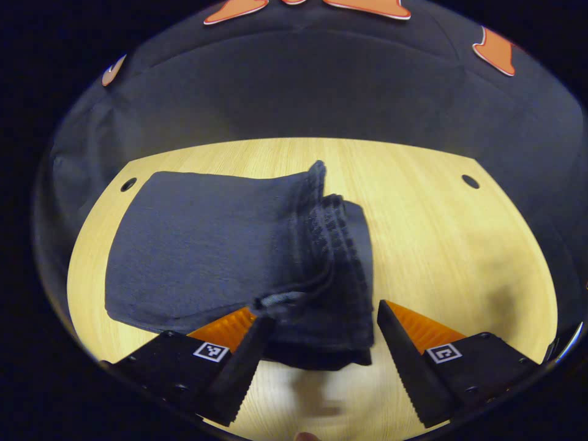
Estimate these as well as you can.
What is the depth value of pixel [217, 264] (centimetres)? 20.1 cm
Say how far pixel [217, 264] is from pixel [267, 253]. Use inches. 2.3 in
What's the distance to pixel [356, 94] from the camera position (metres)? 0.270 m
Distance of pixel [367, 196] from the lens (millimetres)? 261 mm
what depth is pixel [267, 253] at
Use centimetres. 20.7 cm
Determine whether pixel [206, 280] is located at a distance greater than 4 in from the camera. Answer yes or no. yes
